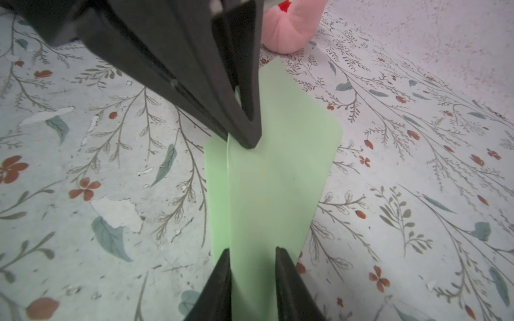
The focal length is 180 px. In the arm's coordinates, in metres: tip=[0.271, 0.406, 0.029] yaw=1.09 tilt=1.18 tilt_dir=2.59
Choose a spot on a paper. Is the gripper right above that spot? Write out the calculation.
Paper: at (272, 229)
Spot straight below the gripper: (251, 262)
Gap right in the picture: about 0.013 m
Gap up in the picture: about 0.018 m
Picture right, in the arm's axes = (cos(yaw), sin(yaw)) = (cos(1.09), sin(1.09)) = (0.462, 0.887)
Picture up, in the arm's axes = (-sin(yaw), cos(yaw)) = (-0.887, 0.462)
Move = gap right * picture right + gap up * picture up = 0.013 * (0.462, 0.887) + 0.018 * (-0.887, 0.462) = (-0.010, 0.020) m
Goal = tip + move = (0.271, 0.406) + (-0.010, 0.020) = (0.261, 0.426) m
Length of the move = sqrt((-0.010)^2 + 0.020^2) = 0.022 m
Lined up (within 0.02 m)? 0.022 >= 0.02, so no
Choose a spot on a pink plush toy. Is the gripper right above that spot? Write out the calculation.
Pink plush toy: at (290, 20)
Spot straight below the gripper: (251, 262)
Gap right in the picture: about 0.039 m
Gap up in the picture: about 0.247 m
Picture right, in the arm's axes = (cos(yaw), sin(yaw)) = (cos(1.09), sin(1.09)) = (0.462, 0.887)
Picture up, in the arm's axes = (-sin(yaw), cos(yaw)) = (-0.887, 0.462)
Move = gap right * picture right + gap up * picture up = 0.039 * (0.462, 0.887) + 0.247 * (-0.887, 0.462) = (-0.201, 0.149) m
Goal = tip + move = (0.271, 0.406) + (-0.201, 0.149) = (0.070, 0.555) m
Length of the move = sqrt((-0.201)^2 + 0.149^2) = 0.250 m
Lined up (within 0.02 m)? 0.250 >= 0.02, so no
